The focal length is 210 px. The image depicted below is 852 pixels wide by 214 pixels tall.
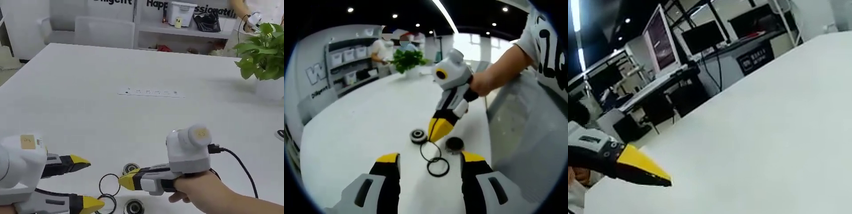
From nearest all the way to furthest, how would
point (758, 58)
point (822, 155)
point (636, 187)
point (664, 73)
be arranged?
point (822, 155) → point (636, 187) → point (664, 73) → point (758, 58)

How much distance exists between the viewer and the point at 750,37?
92.28 inches

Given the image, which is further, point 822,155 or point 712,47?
point 712,47

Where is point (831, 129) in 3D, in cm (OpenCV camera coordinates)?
(15.7, 2.0, 24.6)

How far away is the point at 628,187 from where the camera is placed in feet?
1.165

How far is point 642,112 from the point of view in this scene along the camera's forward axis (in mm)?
3691

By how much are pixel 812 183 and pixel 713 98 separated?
477mm

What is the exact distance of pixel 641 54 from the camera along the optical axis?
184.36 inches

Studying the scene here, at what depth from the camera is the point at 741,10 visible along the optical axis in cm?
351.0

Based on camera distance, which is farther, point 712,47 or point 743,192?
point 712,47

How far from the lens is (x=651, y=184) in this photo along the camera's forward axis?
0.527 ft

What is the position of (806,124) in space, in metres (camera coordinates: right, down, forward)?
(0.138, 0.019, 0.284)

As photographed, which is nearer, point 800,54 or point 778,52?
point 800,54

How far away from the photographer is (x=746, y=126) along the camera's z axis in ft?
1.198

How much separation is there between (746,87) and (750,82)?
3.8 cm

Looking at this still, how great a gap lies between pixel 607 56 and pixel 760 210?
513.6 cm

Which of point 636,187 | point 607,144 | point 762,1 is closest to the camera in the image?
point 607,144

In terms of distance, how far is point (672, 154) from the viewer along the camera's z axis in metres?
0.402

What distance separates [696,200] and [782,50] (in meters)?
2.332

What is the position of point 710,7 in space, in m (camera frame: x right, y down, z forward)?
(0.044, -1.984, 3.913)

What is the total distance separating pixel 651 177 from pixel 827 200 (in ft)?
0.502

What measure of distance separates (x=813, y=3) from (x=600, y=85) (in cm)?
318.8

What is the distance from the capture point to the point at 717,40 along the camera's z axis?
2.711 m
